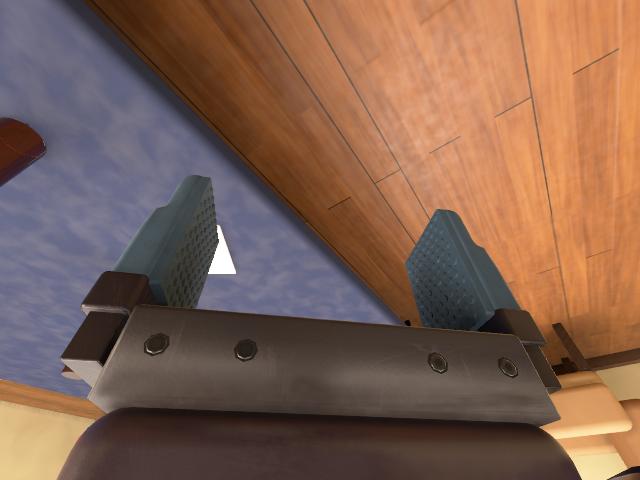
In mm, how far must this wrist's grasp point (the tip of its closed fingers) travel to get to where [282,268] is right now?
446

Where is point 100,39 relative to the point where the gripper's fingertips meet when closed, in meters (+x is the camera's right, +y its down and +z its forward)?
(-0.237, -0.210, 0.174)

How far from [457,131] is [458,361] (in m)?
1.279

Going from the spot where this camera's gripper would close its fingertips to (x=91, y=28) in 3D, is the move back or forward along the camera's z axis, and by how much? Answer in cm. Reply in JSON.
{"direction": "forward", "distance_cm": 16.9}

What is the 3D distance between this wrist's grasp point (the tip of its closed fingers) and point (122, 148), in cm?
38.8

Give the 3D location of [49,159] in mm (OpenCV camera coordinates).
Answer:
(-378, -112, 396)

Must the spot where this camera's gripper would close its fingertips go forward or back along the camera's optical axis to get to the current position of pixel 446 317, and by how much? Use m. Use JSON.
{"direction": "back", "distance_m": 0.024}

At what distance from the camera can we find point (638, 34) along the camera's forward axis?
3.004 ft

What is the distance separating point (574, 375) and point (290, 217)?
2.568 m

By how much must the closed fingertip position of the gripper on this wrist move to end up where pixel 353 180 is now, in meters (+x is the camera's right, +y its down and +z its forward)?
(0.153, -0.266, 1.166)

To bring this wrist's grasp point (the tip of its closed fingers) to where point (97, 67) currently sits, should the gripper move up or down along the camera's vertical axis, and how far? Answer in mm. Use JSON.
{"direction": "up", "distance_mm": 186}

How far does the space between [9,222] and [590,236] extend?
2.284 meters

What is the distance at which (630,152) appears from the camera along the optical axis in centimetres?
120.7

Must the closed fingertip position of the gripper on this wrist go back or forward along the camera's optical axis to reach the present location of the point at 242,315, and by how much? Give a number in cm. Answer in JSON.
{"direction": "back", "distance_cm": 6.6}

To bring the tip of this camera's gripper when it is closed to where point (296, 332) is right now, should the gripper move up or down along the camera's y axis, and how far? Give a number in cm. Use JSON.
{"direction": "down", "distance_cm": 2.7}

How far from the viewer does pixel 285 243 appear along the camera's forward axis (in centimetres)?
51.6

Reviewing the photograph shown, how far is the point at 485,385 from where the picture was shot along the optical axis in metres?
0.063

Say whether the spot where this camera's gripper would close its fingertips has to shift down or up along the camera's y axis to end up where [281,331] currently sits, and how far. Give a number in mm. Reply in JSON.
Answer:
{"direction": "down", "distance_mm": 27}

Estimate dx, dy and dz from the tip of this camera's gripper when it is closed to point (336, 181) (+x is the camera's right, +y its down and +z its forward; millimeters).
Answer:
(75, -262, 1169)

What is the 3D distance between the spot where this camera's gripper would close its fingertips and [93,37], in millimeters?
362
